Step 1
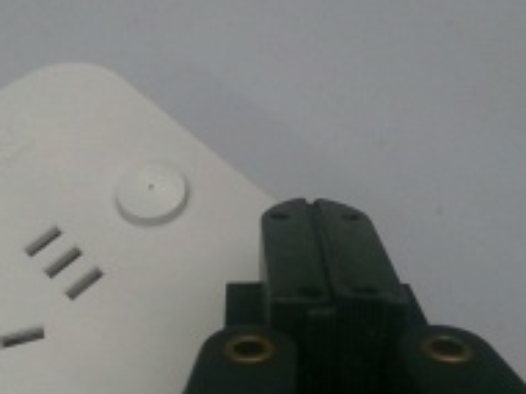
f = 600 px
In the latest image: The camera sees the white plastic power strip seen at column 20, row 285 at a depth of 11cm.
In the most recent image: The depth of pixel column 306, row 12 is 20cm.
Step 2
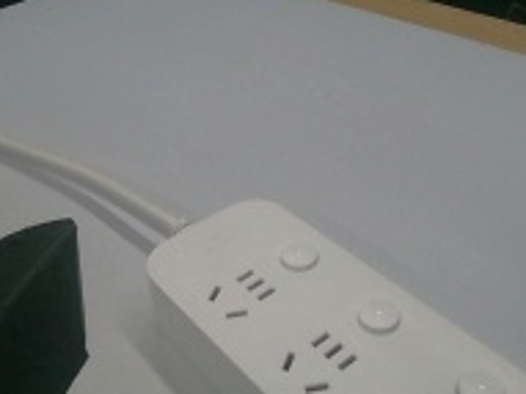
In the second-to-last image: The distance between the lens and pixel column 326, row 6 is 20cm.
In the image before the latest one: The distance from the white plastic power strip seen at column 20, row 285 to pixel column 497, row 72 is 15cm.
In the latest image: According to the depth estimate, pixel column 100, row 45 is 49cm from the camera.
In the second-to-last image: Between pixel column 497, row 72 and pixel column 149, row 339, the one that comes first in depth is pixel column 149, row 339.
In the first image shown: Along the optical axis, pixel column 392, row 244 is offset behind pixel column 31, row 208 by 4cm.
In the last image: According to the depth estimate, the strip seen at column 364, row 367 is 19cm from the camera.
